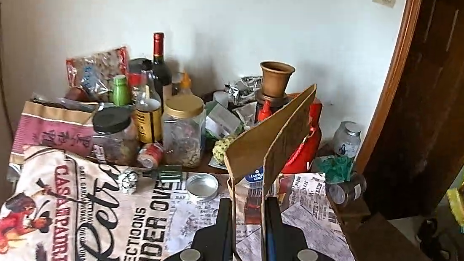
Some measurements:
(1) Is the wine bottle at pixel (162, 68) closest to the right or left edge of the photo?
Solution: left
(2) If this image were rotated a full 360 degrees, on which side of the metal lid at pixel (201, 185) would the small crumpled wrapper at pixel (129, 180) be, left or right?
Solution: left
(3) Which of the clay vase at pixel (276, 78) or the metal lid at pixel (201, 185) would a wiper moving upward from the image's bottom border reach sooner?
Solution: the metal lid
